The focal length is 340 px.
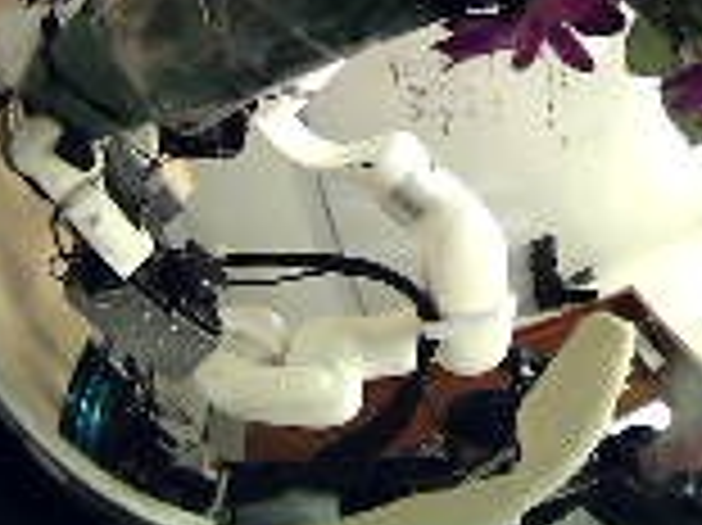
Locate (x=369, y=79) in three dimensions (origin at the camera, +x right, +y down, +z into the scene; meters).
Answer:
(0.034, -0.561, 1.023)

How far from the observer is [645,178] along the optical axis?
1.14m

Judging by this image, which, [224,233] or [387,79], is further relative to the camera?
[224,233]

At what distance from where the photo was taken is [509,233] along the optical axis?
4.375 feet

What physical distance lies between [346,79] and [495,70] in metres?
0.51

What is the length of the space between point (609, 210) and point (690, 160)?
1.558 ft

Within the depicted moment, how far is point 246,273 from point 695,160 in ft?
6.62

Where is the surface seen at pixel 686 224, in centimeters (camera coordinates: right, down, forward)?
(155.7, 5.2, 127.7)

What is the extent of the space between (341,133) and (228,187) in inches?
19.17

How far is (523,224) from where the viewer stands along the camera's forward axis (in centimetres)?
130.5

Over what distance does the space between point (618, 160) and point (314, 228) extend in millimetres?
1223

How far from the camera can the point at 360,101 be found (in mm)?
1078

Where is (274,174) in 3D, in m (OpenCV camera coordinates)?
(-0.275, -0.285, 1.281)

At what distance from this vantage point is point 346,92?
1064 mm

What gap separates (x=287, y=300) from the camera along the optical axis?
1.71 metres

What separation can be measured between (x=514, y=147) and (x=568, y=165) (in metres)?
0.25

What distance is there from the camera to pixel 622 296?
4.000ft

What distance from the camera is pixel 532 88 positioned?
0.96m

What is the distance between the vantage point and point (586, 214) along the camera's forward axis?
4.151 feet
